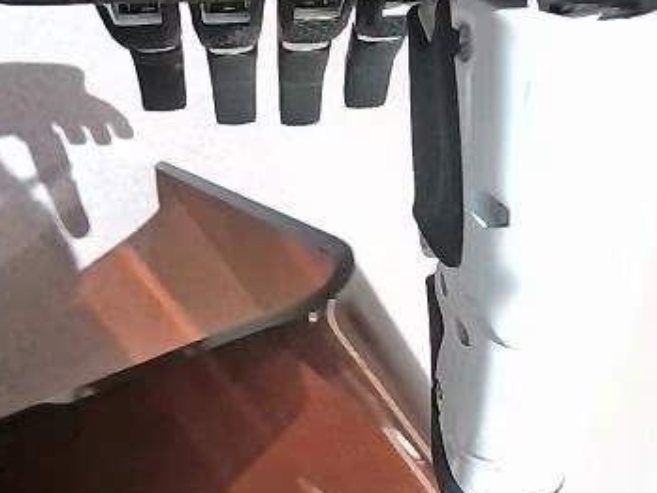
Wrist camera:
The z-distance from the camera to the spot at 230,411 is 11.5 in.
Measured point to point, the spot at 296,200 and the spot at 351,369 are 15.6 in apart.
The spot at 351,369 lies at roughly 10.5 in from the camera.
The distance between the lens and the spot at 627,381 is 50.5 in.
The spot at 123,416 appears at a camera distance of 11.9 in.
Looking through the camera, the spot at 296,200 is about 25.5 in away.
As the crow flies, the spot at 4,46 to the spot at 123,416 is 13.1 in.
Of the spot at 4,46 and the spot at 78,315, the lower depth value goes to the spot at 4,46.
